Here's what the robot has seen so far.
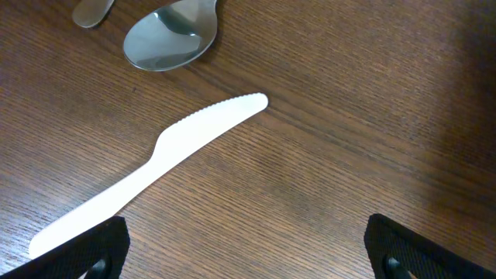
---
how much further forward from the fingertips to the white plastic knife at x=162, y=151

roughly 0.070 m

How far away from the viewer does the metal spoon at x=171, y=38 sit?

roughly 0.150 m

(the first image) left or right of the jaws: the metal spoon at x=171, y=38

left

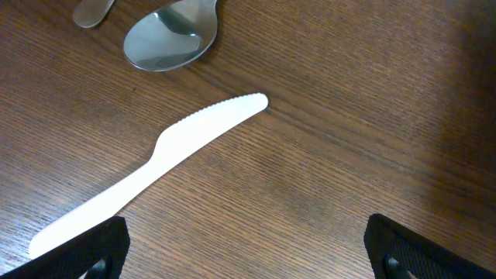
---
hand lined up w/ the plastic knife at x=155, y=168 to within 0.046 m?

no

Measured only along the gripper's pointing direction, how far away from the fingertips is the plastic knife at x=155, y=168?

roughly 0.065 m

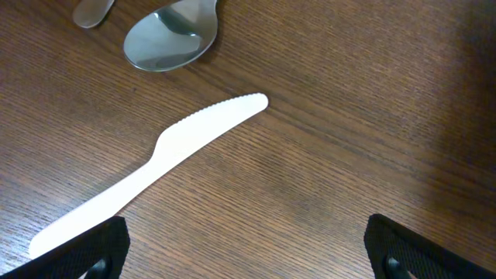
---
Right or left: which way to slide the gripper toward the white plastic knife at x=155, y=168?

left

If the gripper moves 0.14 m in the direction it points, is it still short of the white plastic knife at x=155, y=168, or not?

no

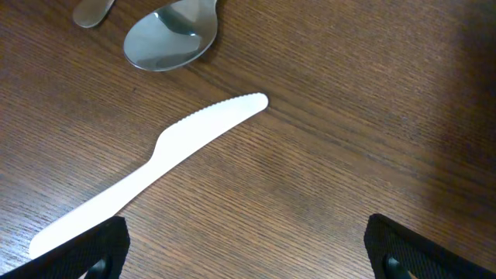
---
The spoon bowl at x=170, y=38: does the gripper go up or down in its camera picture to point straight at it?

up

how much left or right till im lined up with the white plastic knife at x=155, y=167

left 0.059 m

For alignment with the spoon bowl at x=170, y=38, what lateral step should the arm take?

left 0.049 m

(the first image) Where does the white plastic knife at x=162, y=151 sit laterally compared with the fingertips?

left 0.055 m

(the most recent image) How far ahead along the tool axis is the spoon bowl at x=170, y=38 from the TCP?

roughly 0.102 m

